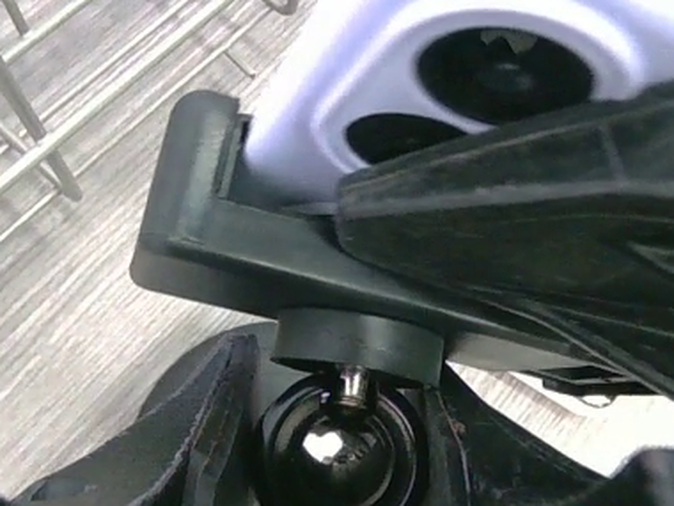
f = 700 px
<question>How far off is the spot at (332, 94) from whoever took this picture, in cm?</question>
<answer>7.0 centimetres</answer>
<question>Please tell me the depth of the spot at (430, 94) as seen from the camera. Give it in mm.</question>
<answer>67 millimetres</answer>
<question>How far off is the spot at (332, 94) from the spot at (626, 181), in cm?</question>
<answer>2.9 centimetres</answer>
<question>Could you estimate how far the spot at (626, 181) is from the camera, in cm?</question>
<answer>5.6 centimetres</answer>
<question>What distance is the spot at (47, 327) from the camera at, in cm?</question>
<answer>26.9 centimetres</answer>
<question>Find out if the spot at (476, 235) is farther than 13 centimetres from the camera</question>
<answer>No</answer>
